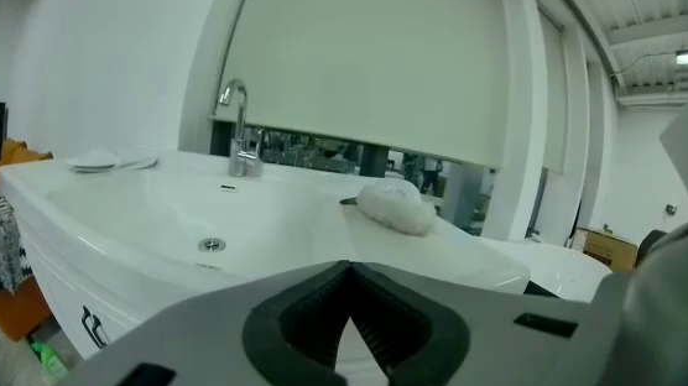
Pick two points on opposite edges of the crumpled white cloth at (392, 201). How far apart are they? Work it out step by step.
True span ≈ 16.4 cm
Edges: (363, 187), (433, 222)
Apparent span = sqrt((433 - 363)^2 + (222 - 187)^2) = 78 px
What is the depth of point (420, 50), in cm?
77.8
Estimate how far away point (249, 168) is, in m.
0.522
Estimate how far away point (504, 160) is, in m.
0.948
